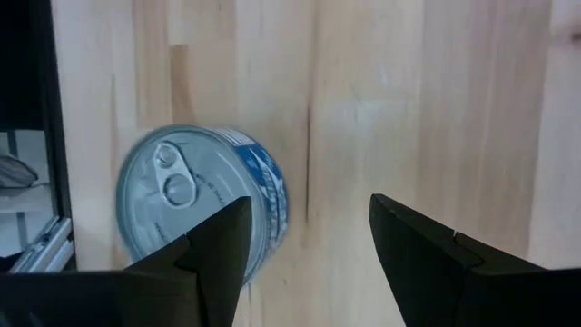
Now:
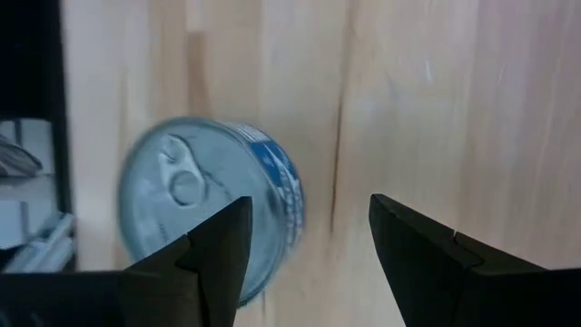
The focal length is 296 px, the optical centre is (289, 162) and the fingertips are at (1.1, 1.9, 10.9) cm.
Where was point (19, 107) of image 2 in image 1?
[14, 118]
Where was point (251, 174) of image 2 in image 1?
[238, 176]
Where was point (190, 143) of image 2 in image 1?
[181, 149]
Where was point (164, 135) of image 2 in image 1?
[158, 142]
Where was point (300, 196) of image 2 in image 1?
[284, 195]
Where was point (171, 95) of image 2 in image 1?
[160, 104]
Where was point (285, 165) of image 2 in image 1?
[269, 167]
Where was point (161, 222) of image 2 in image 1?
[157, 223]
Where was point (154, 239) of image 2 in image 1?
[152, 239]
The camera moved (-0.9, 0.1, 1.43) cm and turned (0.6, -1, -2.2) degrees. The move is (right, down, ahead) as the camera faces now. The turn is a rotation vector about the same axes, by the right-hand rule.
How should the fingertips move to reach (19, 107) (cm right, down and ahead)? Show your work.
Same point in image 1: (14, 118)
Lens distortion: small
Corrected for the turn = (14, 118) rotated by (-0.6, 1, 2.2) degrees = (26, 112)
Shift in x = 26 - 19 = 7 px, too small to triangulate
Estimated depth ≈ 20.9 cm
Right of the camera ≈ -19.3 cm
Down from the camera ≈ -3.9 cm
Offset = (right, down, depth) - fingertips = (-19.3, -3.9, 20.9) - (1.1, 1.9, 10.9) = (-20.4, -5.8, 10.0) cm
Between the fingers? no
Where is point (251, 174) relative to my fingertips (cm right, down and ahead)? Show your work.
Same point in image 1: (238, 176)
Lens distortion: small
Corrected for the turn = (238, 176) rotated by (-0.6, 1, 2.2) degrees = (243, 177)
Shift in x = 243 - 251 = -8 px, too small to triangulate
Estimated depth ≈ 11.3 cm
Right of the camera = (x - centre x) * depth / focal length = (251 - 289) * 11.3 / 296 = -1.5 cm
Down from the camera = (y - centre y) * depth / focal length = (174 - 162) * 11.3 / 296 = 0.5 cm
Offset = (right, down, depth) - fingertips = (-1.5, 0.5, 11.3) - (1.1, 1.9, 10.9) = (-2.6, -1.4, 0.4) cm
Between the fingers? maybe
